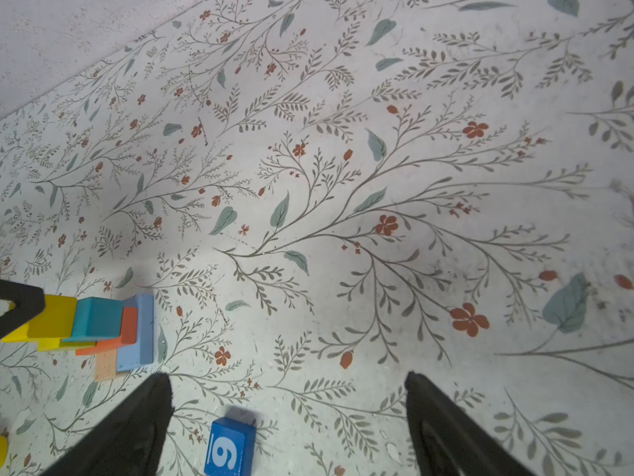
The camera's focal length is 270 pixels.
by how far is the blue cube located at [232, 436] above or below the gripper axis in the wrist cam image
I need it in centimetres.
down by 11.3 centimeters
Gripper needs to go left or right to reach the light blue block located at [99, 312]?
left
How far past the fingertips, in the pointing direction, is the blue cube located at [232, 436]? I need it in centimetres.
4.7 centimeters
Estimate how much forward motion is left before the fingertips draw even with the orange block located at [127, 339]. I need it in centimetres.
11.3 centimeters
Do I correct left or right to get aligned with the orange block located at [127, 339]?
left
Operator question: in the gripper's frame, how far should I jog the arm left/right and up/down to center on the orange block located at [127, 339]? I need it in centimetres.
left by 13.9 centimeters and down by 9.6 centimeters
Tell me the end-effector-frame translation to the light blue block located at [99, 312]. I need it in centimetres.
left by 15.2 centimeters, down by 6.6 centimeters and forward by 11.1 centimeters
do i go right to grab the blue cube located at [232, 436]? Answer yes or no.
no
